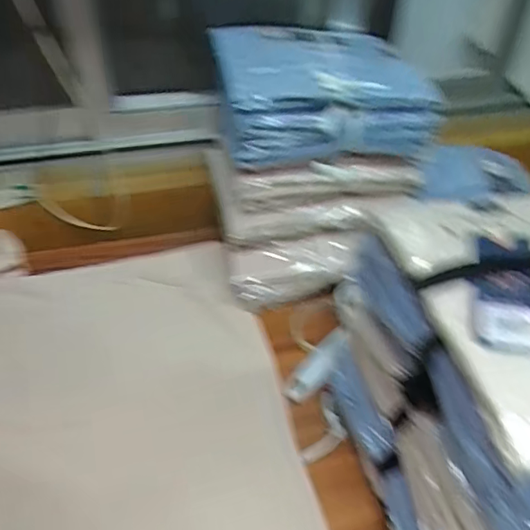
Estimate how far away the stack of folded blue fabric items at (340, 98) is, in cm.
68.5
